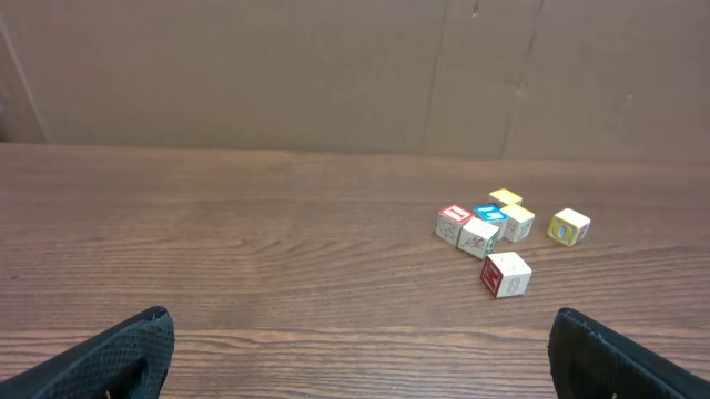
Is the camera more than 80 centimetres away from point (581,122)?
nope
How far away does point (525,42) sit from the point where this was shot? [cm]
54.7 centimetres
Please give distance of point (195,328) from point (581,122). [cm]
65.9 centimetres
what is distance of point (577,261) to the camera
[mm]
395 millimetres
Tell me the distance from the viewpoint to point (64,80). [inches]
21.9 inches
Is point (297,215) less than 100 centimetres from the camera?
yep
